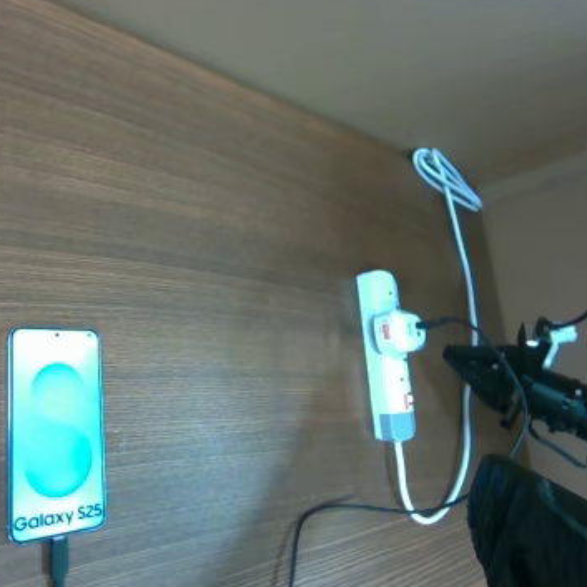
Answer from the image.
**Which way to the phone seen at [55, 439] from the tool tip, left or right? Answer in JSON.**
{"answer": "left"}

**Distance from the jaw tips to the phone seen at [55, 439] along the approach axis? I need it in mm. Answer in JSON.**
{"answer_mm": 226}

